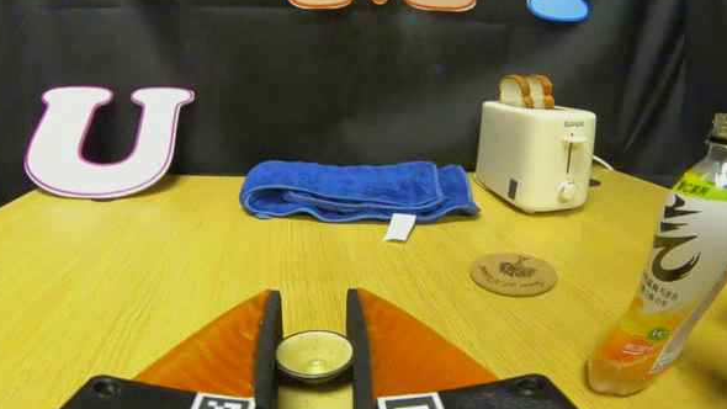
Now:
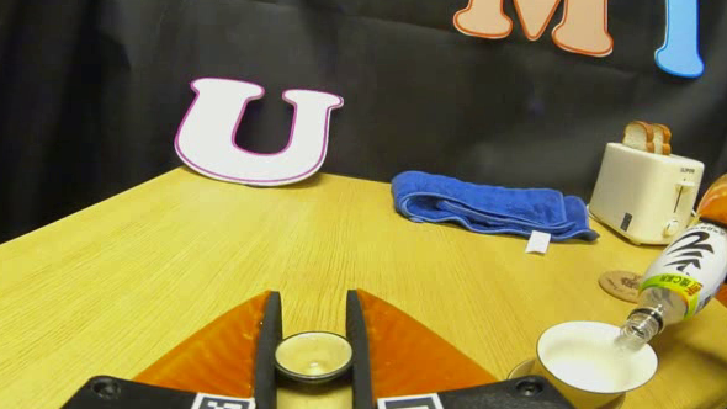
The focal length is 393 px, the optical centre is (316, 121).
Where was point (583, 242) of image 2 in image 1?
[462, 218]
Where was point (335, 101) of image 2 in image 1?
[185, 96]
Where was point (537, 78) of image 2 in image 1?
[394, 43]
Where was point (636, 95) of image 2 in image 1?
[511, 47]
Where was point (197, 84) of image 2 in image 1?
[47, 96]
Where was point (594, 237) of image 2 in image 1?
[475, 211]
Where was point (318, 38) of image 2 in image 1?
[160, 35]
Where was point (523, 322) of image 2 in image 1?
hidden
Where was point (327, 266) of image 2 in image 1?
[152, 281]
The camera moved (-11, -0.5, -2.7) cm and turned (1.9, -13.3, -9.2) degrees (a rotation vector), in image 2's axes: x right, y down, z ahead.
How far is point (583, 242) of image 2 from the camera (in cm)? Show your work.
Same point in image 1: (462, 218)
Lens distortion: too large to triangulate
Depth by eye ≈ 45.9 cm
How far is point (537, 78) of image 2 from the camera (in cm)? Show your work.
Same point in image 1: (394, 43)
Lens distortion: too large to triangulate
Depth by eye ≈ 65.8 cm
